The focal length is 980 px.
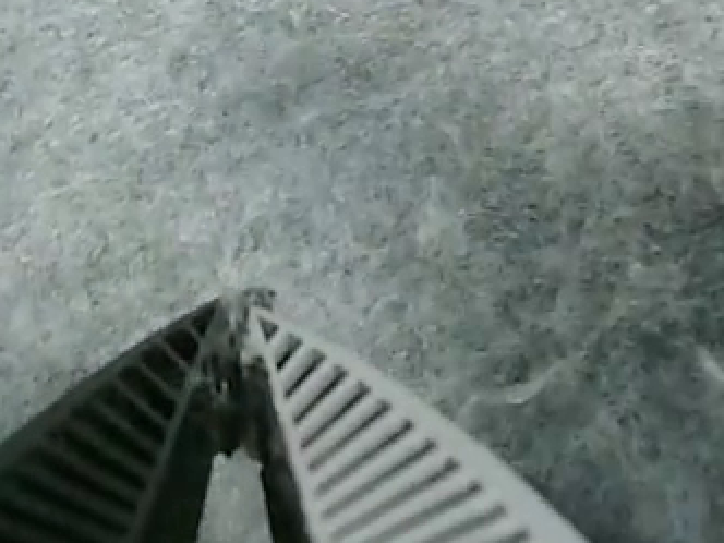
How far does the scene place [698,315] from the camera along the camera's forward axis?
0.609ft

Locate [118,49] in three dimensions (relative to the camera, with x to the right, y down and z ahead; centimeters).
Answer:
(-6.4, -5.8, 25.1)

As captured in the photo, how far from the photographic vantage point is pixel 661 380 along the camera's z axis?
0.594 feet

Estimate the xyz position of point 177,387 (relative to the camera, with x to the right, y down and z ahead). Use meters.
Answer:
(-0.022, 0.014, 0.119)

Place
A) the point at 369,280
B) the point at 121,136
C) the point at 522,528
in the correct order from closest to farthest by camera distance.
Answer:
the point at 522,528, the point at 369,280, the point at 121,136

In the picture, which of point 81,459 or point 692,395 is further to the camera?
point 692,395

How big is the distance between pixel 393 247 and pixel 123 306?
60mm

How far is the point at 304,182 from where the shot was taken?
0.715ft

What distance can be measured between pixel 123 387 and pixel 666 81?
0.144 meters

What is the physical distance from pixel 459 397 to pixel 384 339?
0.062 feet

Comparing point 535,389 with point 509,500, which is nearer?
point 509,500

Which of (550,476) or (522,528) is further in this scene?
(550,476)

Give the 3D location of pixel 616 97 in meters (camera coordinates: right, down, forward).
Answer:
(0.054, -0.037, 0.212)

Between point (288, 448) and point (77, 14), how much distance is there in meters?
0.192

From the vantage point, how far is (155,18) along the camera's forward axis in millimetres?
254

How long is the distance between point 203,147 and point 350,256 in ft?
0.160

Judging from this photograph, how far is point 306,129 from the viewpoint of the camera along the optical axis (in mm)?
225

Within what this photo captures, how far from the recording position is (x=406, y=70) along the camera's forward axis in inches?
8.95

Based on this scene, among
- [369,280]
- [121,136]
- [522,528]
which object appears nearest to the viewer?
[522,528]

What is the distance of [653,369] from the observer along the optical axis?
0.599ft

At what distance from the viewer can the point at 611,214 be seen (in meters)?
0.199

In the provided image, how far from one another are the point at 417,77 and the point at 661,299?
75 mm

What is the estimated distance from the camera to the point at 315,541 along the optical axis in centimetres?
9.3
